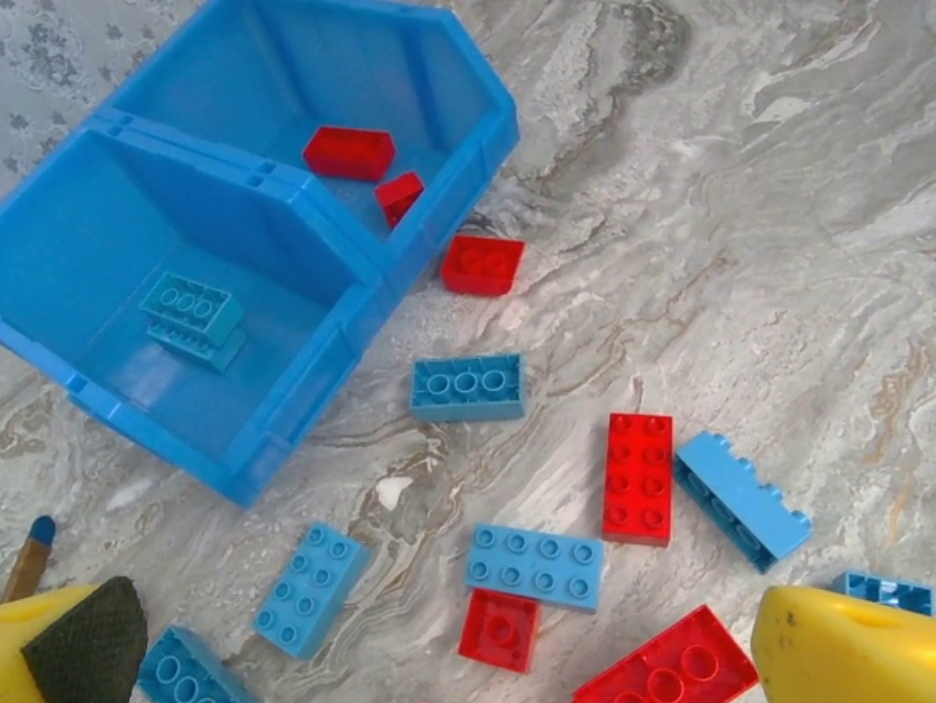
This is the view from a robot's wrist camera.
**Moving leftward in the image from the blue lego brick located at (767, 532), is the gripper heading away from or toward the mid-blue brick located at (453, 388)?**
Toward

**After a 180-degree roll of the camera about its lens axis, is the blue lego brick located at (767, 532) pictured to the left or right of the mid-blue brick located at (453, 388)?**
Left

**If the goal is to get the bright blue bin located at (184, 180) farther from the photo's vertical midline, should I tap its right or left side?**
Right

